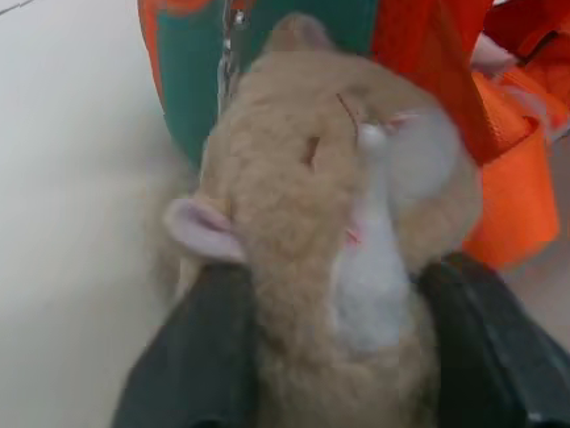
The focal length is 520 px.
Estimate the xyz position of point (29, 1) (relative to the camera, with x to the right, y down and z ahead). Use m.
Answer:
(-0.145, -0.120, 0.290)

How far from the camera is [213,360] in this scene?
2.54 inches

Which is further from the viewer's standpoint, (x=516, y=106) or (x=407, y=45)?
(x=516, y=106)

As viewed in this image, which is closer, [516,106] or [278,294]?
[278,294]

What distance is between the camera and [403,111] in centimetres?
9.6

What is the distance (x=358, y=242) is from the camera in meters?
0.080

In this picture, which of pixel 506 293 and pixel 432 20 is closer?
pixel 506 293

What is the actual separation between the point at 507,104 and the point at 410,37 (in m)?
0.057

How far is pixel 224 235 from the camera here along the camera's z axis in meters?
0.084

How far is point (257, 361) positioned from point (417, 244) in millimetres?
33

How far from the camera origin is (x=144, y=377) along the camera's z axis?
0.064 meters

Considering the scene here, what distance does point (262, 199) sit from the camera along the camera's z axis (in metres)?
0.085

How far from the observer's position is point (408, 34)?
0.389 feet

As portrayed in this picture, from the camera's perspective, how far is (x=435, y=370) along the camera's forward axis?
0.257 ft

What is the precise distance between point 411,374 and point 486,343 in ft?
0.045

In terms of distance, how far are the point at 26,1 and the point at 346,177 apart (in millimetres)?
281

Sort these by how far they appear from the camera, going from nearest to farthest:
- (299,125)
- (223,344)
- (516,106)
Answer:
1. (223,344)
2. (299,125)
3. (516,106)

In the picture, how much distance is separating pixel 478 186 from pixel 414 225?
0.023 m

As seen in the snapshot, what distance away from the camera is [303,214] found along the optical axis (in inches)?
3.26

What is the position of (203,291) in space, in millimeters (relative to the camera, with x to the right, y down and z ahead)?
(-12, 11, 76)

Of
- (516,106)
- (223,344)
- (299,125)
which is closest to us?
(223,344)

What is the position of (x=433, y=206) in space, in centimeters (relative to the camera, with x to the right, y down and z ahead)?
(2.6, -0.1, 9.2)
